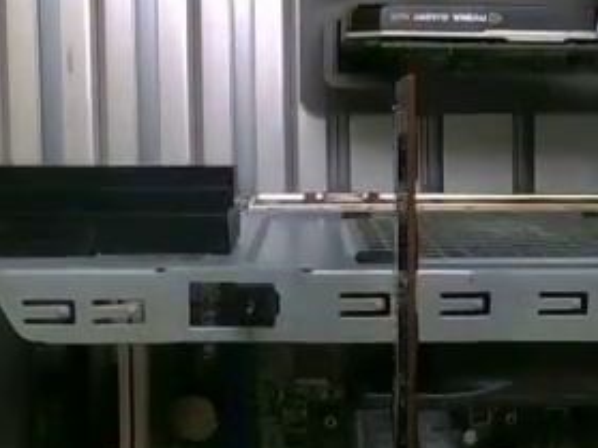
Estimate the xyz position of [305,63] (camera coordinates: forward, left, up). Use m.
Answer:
(0.345, -0.003, 0.066)

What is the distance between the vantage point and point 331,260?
0.20 metres

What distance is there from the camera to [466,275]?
7.35 inches

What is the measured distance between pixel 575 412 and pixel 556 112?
12.5 centimetres

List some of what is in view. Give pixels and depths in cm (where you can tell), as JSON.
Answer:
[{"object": "expansion card", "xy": [579, 31], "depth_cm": 26.8}, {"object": "ram", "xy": [406, 277]}]

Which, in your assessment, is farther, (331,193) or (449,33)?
(331,193)

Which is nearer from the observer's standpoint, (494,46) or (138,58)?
(494,46)

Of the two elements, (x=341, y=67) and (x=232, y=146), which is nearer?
(x=341, y=67)

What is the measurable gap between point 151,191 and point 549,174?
201mm

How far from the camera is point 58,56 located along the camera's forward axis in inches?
13.70

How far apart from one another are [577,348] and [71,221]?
0.416ft

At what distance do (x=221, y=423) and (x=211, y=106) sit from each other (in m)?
0.13

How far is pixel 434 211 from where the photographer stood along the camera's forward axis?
1.060 feet

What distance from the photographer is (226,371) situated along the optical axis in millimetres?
349

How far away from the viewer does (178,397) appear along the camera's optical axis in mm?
349

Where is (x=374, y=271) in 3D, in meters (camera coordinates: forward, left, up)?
(0.187, -0.017, -0.010)

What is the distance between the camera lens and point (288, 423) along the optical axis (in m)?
0.35

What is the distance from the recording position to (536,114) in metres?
0.35
